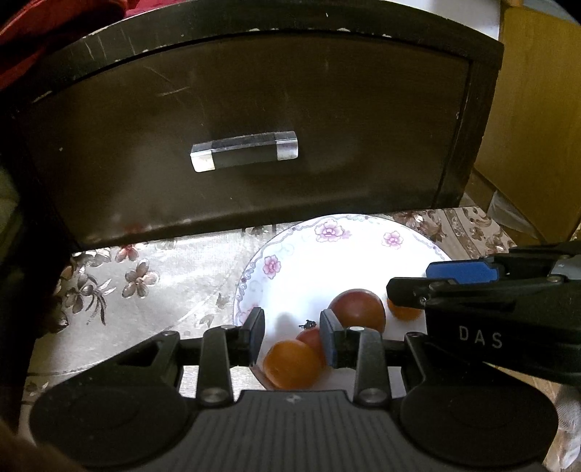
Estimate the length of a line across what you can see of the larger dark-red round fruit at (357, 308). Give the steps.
Real size ≈ 3.7 cm
Edges: (329, 304), (385, 313)
Size in the image = √((385 − 329)² + (313 − 304)²) = 57 px
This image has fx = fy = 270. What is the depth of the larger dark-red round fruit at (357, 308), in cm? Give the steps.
Distance = focal length × real size / size in the image = 270 × 3.7 / 57 = 17.5 cm
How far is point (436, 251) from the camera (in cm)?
20.8
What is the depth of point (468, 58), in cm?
16.7
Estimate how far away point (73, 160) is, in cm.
18.2
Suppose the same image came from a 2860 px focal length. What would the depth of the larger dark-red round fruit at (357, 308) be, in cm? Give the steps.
Distance = focal length × real size / size in the image = 2860 × 3.7 / 57 = 185.6 cm
